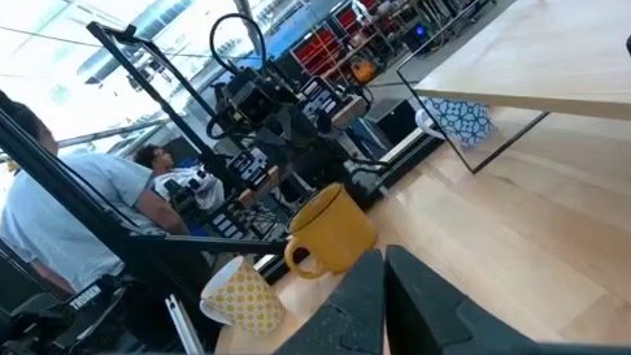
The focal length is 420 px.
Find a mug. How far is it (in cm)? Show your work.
Pixel: (239, 299)
Edges: (214, 275), (269, 330)
Apparent size = sqrt((269 - 214)^2 + (330 - 275)^2) = 78 px
Actual size ≈ 12.1 cm
Depth = focal length * actual size / apparent size = 420 * 12.1 / 78 = 65.2 cm
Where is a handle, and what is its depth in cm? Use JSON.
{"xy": [294, 245], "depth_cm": 61.8}
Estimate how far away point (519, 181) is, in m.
0.489
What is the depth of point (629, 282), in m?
0.292
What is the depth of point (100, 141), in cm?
420.4
